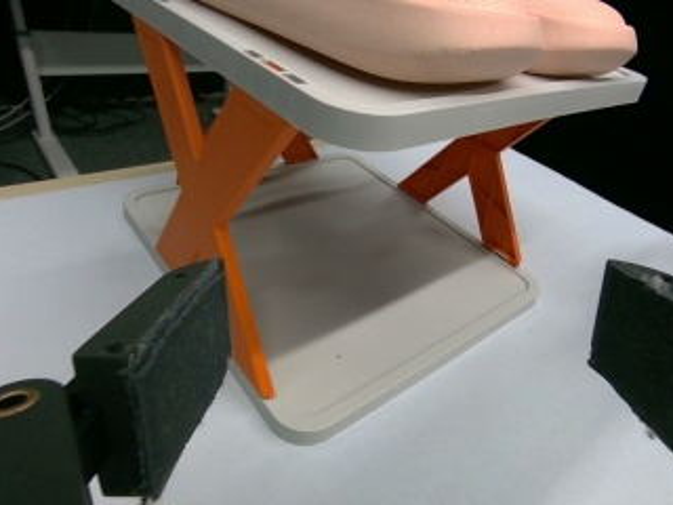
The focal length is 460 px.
(1) What distance is the spot at pixel (631, 51) from the camera at?
Solution: 209 mm, roughly.
(2) Tell me how far into the scene the slippers seen at (432, 32) sits, measured from the camera.
Solution: 146 mm or so.
